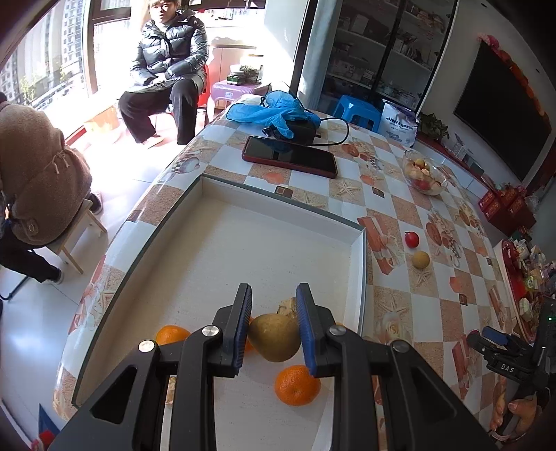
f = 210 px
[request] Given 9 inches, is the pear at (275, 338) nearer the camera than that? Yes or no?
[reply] Yes
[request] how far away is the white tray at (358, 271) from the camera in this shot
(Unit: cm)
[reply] 21.1 centimetres, roughly.
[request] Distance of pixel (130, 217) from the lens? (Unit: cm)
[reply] That's 22.2 centimetres.
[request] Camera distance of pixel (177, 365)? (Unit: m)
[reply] Its depth is about 0.064 metres.
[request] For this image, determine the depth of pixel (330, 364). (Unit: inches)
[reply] Looks like 2.6 inches.
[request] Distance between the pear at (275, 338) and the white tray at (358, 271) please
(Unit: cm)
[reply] approx 14.5 centimetres
